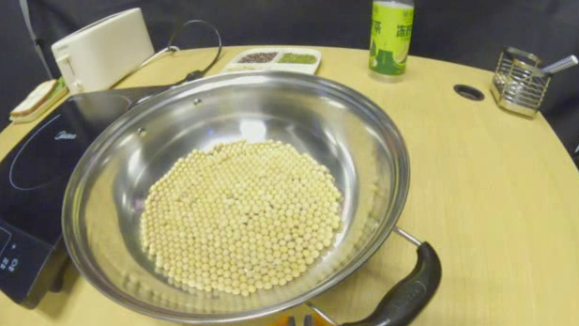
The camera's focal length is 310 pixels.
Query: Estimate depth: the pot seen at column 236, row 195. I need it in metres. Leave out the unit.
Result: 0.261
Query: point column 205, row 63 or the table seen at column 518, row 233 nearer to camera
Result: table seen at column 518, row 233
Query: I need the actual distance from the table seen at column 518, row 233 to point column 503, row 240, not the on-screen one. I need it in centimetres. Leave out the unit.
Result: 2.3
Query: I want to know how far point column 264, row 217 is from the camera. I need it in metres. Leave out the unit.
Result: 0.241
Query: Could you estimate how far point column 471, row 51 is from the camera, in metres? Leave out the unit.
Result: 0.617
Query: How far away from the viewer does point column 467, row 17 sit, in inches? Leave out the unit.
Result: 22.0
